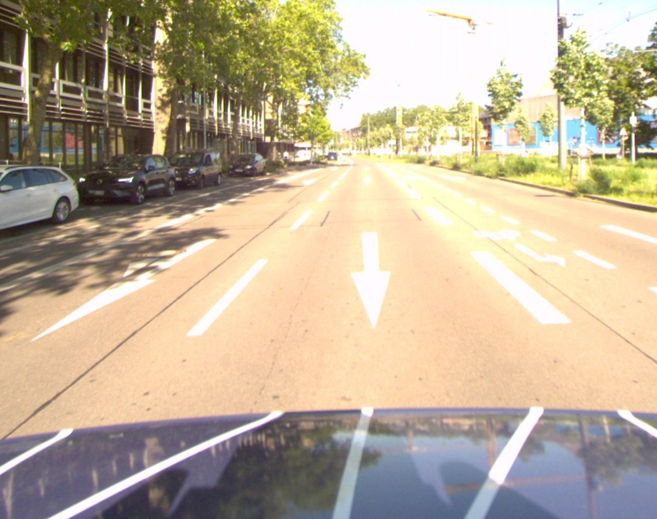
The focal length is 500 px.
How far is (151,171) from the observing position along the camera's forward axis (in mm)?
17252

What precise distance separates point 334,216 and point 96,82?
1148 inches

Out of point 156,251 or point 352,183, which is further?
point 352,183

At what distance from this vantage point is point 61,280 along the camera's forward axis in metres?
7.70

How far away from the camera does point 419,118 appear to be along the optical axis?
53532mm

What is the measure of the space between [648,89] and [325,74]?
1395 inches

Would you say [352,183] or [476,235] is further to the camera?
[352,183]

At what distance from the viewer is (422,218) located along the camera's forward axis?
11905 millimetres

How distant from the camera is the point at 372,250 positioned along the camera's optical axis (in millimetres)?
8392

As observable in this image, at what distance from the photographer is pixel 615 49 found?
52005mm

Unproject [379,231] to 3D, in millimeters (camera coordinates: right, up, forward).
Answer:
(1060, 594, 10197)

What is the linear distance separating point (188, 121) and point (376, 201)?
2684 cm

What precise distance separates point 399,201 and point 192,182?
1006cm

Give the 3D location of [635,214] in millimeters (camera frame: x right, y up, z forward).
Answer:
(6923, 980, 10788)

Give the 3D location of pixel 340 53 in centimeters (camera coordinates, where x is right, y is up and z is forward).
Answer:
(108, 1836, 4240)

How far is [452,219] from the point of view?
1149 cm

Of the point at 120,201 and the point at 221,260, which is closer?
the point at 221,260

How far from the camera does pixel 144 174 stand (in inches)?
670

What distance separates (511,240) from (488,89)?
806 inches

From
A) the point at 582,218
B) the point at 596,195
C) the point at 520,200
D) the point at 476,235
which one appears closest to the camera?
the point at 476,235

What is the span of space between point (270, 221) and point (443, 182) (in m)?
12.3

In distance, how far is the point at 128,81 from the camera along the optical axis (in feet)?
124

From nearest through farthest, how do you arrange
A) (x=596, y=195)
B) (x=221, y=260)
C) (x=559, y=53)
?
(x=221, y=260), (x=596, y=195), (x=559, y=53)
